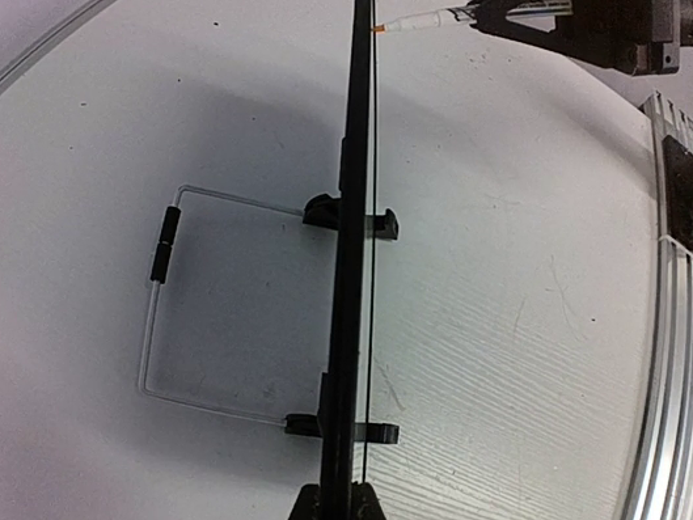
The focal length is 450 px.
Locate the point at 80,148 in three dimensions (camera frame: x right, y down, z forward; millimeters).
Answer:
(-228, -97, 330)

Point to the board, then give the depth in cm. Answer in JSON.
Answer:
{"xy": [355, 202], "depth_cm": 9.8}

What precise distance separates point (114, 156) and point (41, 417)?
0.705 ft

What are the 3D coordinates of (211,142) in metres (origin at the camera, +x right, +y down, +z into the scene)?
(-0.114, -0.101, 0.359)

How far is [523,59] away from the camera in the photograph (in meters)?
0.530

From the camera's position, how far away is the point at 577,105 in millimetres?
516

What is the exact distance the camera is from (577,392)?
33.6 cm

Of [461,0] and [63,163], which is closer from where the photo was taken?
[63,163]

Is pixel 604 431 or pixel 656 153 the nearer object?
pixel 604 431

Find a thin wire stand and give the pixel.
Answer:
(159,320)

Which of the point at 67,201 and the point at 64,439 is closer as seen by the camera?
the point at 64,439

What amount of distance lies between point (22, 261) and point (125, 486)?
0.184m

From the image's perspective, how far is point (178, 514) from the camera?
23.7 centimetres

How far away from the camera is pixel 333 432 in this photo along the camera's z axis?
8.0 centimetres

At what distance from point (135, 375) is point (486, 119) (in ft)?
1.353

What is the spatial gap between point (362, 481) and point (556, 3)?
1.032 ft

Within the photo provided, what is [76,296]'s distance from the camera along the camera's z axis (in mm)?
279

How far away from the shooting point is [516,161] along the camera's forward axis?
1.421 ft

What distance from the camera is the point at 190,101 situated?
1.228 ft
